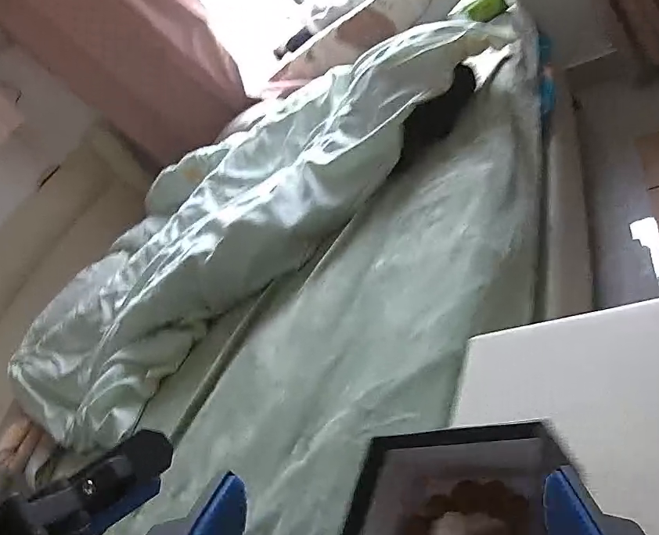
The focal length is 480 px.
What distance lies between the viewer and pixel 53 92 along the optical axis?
2.198m

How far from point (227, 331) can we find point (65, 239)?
178.4cm

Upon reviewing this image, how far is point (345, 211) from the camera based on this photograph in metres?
0.675

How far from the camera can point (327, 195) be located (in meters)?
0.687

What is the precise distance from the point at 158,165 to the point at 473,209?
2161 mm

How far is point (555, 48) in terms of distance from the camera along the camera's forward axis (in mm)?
1399

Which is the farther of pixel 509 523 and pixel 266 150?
pixel 266 150

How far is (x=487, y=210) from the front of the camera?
50.3cm

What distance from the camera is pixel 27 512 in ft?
0.379

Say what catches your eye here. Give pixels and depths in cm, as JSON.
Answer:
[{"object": "bed", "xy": [392, 317], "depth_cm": 44.8}]

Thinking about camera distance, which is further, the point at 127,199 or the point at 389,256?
the point at 127,199

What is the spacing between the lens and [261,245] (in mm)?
704

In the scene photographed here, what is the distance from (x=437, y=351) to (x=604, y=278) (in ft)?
2.209

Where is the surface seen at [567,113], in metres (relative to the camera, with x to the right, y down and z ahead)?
(0.591, -0.419, 1.090)

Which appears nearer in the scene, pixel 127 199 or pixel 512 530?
pixel 512 530

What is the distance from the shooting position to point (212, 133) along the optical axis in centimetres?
203.8

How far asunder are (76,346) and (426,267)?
1.079 m

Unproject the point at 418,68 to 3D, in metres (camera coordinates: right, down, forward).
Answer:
(0.127, -0.313, 0.696)
